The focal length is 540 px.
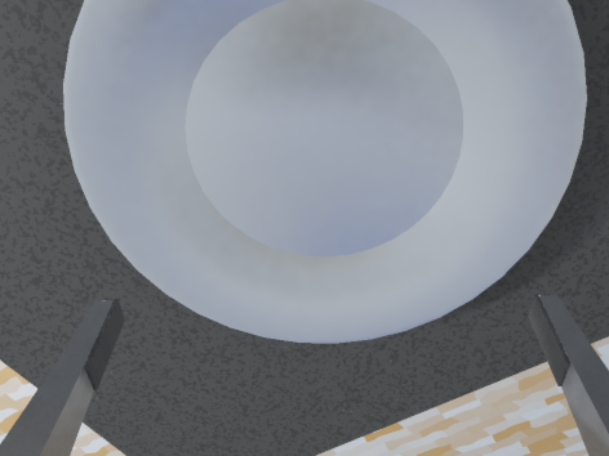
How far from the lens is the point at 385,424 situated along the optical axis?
1.135 feet

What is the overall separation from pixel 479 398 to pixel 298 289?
49.06 inches

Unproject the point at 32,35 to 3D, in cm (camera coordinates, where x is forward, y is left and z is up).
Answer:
(22.3, 11.0, 7.8)

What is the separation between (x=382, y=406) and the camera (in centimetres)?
33.7

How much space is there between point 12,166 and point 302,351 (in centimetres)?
17.7

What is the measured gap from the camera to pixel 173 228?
10.12 inches

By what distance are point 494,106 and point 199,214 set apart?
14.1cm

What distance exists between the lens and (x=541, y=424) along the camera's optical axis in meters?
1.417

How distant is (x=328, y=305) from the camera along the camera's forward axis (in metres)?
0.279

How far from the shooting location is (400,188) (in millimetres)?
252

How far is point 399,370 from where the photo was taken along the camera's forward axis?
0.320m

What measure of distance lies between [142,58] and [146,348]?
6.68 inches

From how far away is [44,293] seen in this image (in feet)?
0.962

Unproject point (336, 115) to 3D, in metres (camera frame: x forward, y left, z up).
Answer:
(0.234, -0.014, 0.049)

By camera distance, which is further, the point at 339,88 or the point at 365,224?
the point at 365,224
